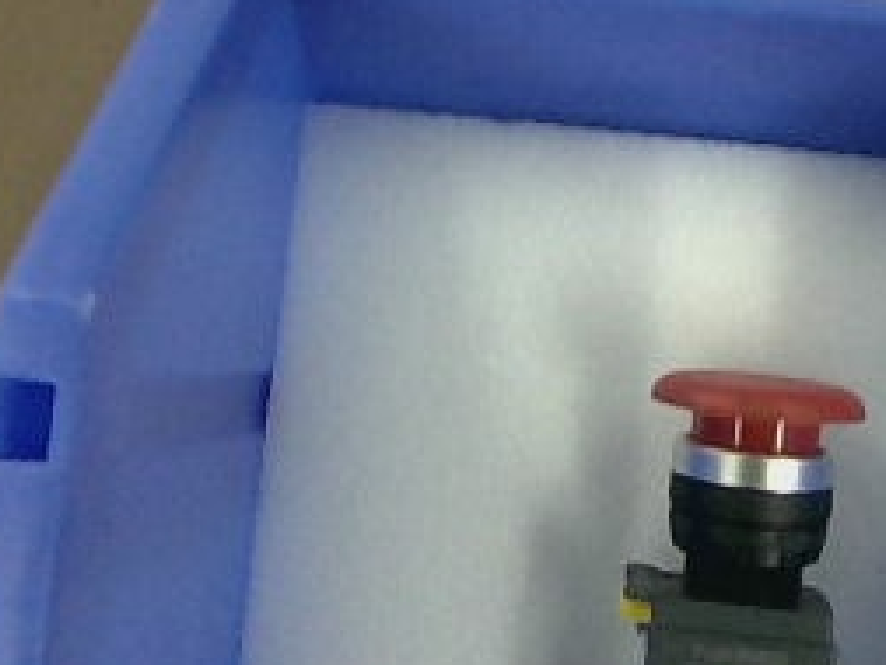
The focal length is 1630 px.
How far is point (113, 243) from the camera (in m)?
0.22
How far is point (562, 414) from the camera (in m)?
0.31
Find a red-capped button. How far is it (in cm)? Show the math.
Position in the image: (747, 414)
Opposite edges: (658, 402), (846, 423)
Size in pixels = √((846 − 658)² + (423 − 402)²) = 189 px
Real size ≈ 3.3 cm
Depth = focal length × real size ÷ size in pixels = 1630 × 3.3 ÷ 189 = 28.5 cm
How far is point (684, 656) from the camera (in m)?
0.28
